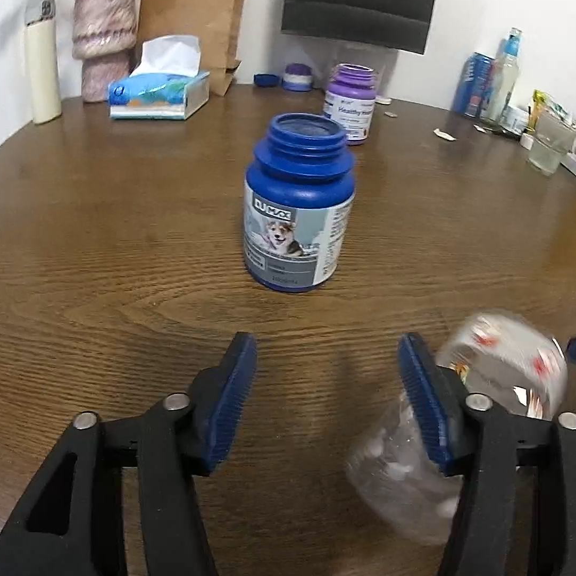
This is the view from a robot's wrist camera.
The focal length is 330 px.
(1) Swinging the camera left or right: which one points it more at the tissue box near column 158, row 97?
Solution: left
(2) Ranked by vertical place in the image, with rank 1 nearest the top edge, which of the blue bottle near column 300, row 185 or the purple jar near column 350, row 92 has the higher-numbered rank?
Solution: the blue bottle
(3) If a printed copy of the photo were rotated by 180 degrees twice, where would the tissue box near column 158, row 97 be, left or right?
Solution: left
